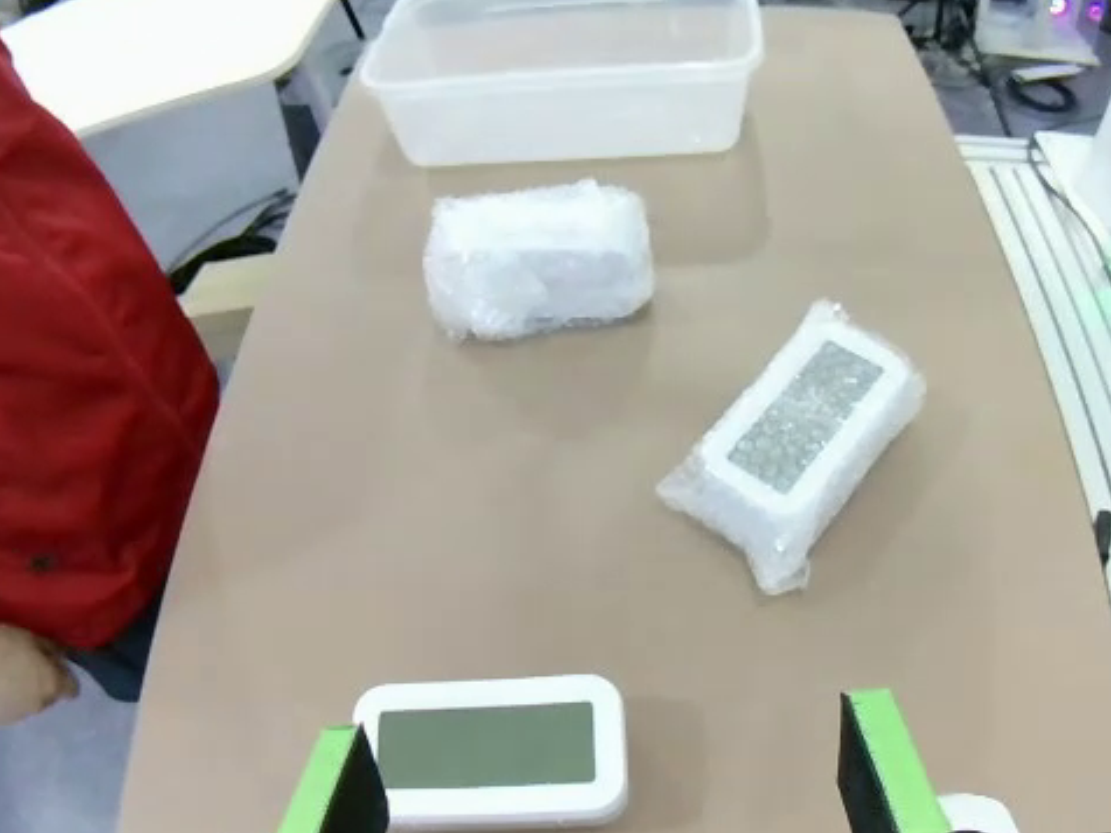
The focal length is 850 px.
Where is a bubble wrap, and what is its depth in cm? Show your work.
Position in the image: (521, 262)
Edge pixels: (425, 276), (649, 246)
Size in pixels = √((649 - 425)² + (276 - 246)²) = 226 px
Actual size ≈ 15.0 cm
Depth = focal length · actual size / size in pixels = 850 · 15.0 / 226 = 56.4 cm
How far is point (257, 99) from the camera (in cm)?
248.1
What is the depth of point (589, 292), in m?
0.557
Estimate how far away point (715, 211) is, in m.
0.643
